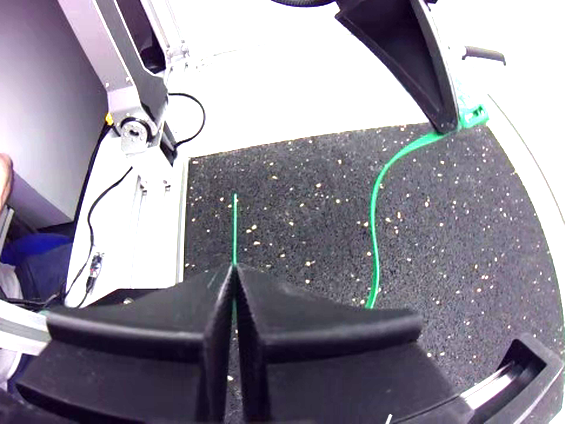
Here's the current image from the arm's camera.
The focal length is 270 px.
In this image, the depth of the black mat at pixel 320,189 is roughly 0.368 meters.
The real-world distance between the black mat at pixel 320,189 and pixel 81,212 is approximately 0.425 meters.
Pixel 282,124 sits 0.454 meters from the camera.
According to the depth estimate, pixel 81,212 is 0.397 meters from the camera.
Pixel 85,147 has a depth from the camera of 1.321 meters.
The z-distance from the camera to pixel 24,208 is 0.955 meters.
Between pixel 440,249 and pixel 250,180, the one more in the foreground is pixel 440,249.
